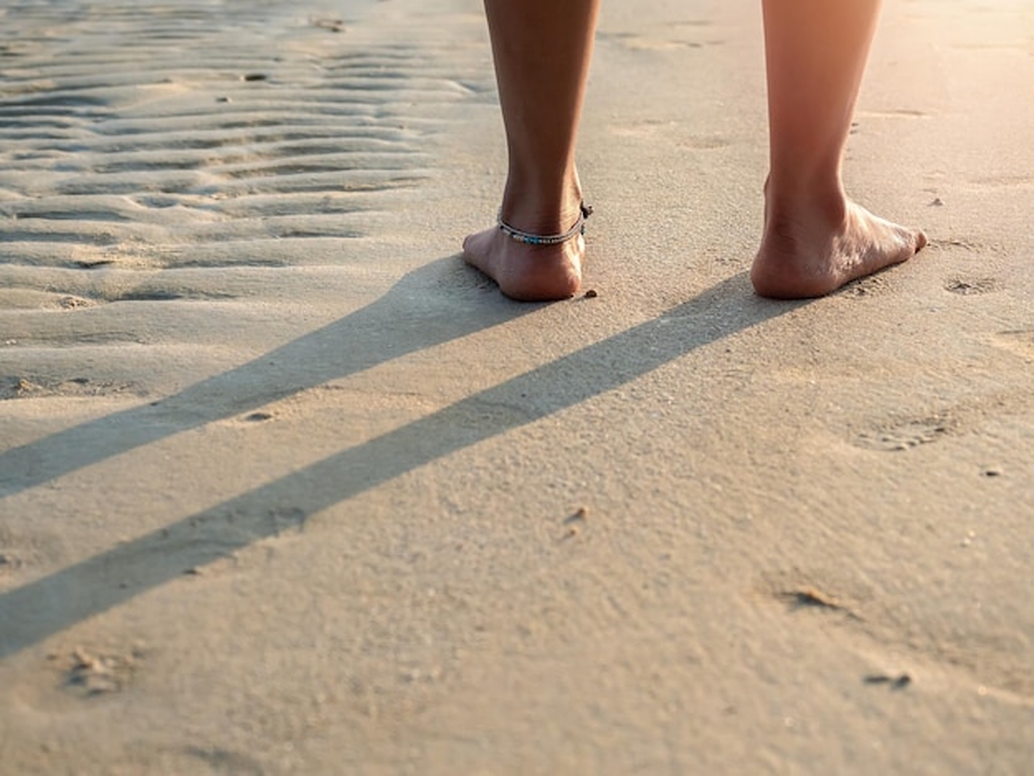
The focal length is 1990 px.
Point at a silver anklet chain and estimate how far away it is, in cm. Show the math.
Position in the image: (545, 236)
Opposite edges: (499, 230), (583, 225)
Size in the image = sqrt((583 - 499)^2 + (230 - 225)^2) = 84 px
True size: about 7.3 cm
Distance from the camera = focal length * true size / size in the image = 1990 * 7.3 / 84 = 172.9 cm
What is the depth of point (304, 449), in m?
1.467
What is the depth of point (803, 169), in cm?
168.5
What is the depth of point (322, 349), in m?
1.626
